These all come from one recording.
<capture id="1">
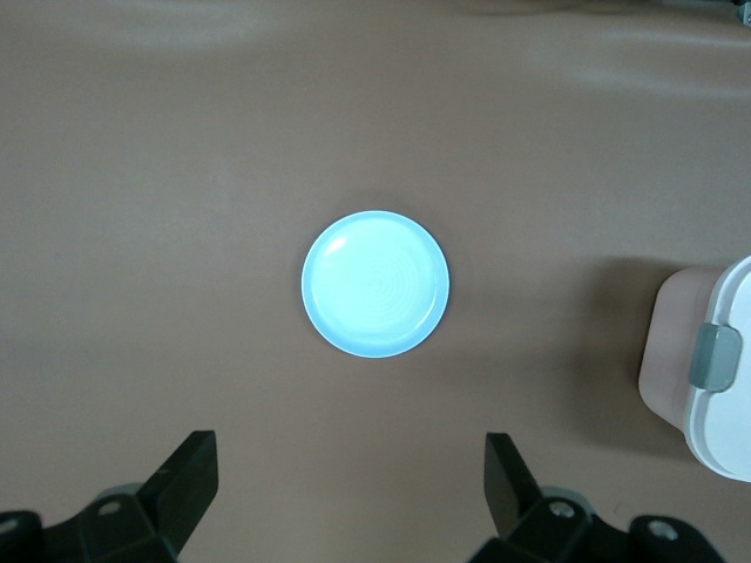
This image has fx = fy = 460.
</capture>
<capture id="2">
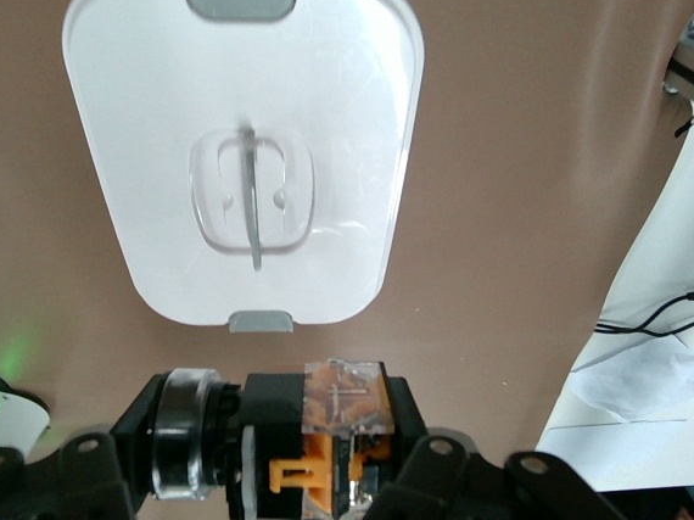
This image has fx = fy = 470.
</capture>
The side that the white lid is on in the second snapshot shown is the left.
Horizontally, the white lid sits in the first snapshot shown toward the right.
